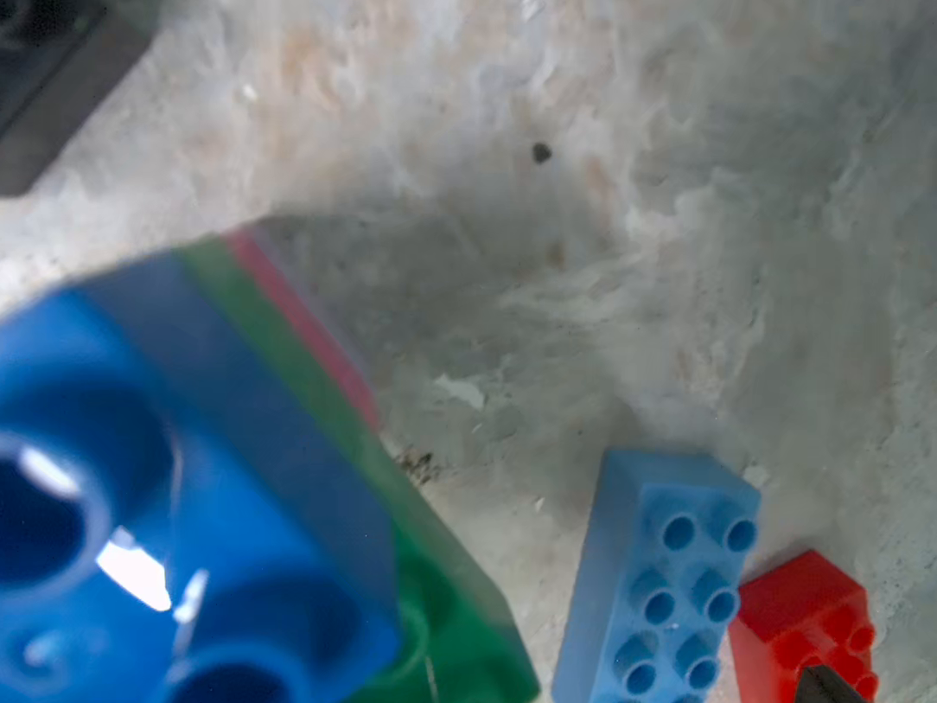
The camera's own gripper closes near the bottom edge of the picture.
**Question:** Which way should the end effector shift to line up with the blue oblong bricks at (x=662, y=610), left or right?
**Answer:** right

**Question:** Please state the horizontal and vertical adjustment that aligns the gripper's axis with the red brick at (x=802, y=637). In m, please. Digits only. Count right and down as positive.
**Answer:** (0.063, 0.034)

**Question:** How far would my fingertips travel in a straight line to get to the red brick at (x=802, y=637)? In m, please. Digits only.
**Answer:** 0.082

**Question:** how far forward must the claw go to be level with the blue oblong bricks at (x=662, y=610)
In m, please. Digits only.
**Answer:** 0.027

